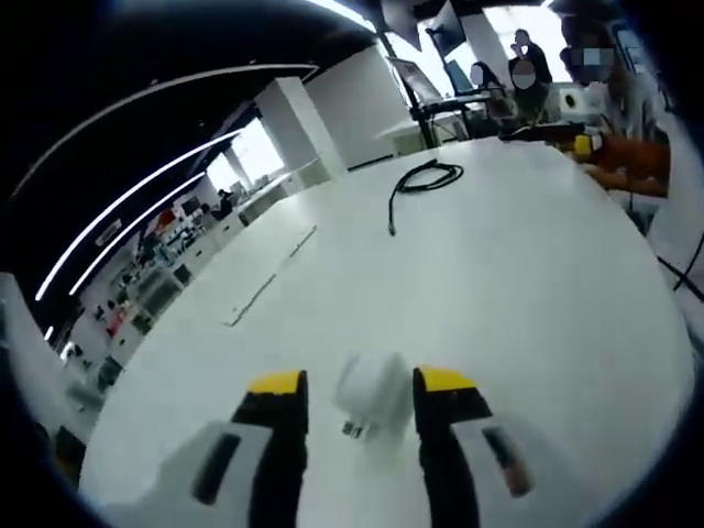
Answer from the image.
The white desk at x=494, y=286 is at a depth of 185 mm.
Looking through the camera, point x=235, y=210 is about 2797 mm away.
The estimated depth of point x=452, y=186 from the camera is 391 mm.
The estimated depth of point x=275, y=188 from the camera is 3027 mm.
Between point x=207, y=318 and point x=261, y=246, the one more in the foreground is point x=207, y=318.
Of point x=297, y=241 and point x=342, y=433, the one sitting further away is point x=297, y=241.
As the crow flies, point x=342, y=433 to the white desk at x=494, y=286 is 179 mm.
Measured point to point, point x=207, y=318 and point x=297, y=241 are 268 mm apart.
